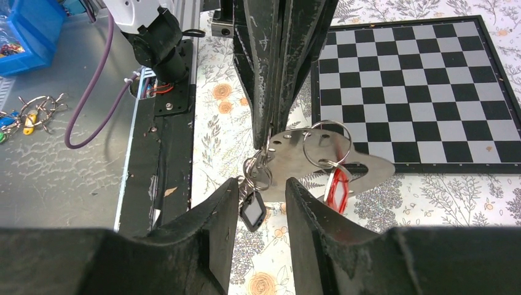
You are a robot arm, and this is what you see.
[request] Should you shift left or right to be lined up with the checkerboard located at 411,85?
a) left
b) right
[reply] b)
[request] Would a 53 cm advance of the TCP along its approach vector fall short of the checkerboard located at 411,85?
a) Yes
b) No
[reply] b)
